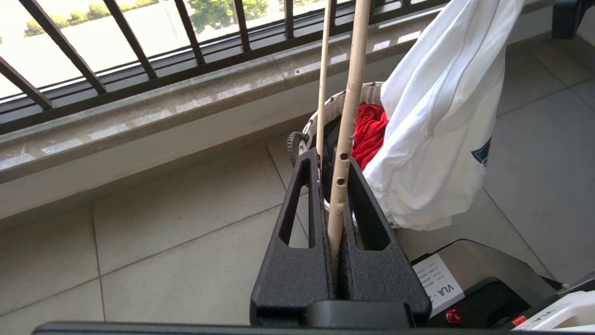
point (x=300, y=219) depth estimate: 96.3 centimetres
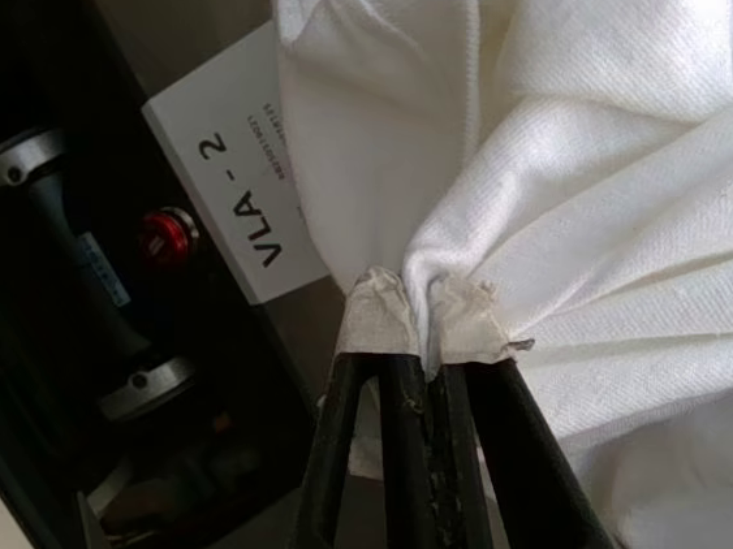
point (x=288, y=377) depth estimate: 39.4 centimetres
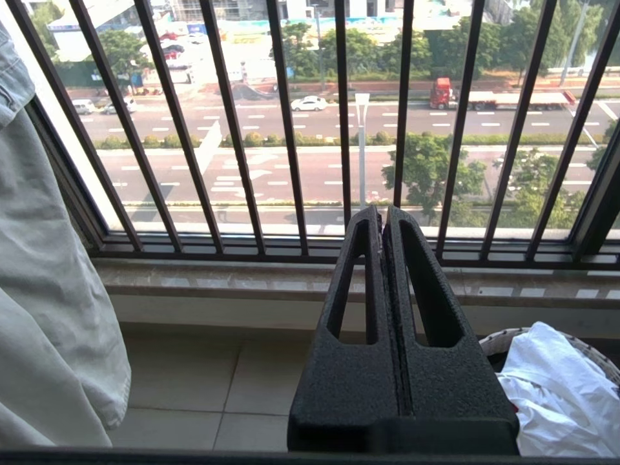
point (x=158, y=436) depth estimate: 121.3 centimetres
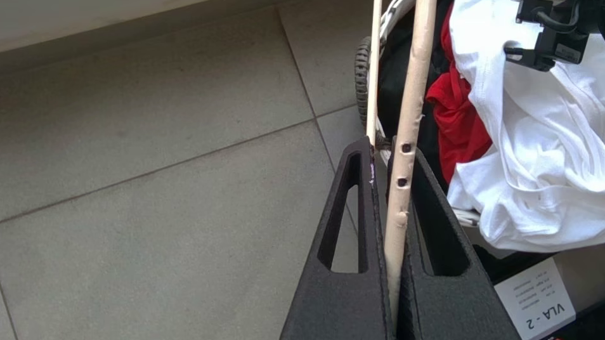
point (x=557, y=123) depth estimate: 39.4 centimetres
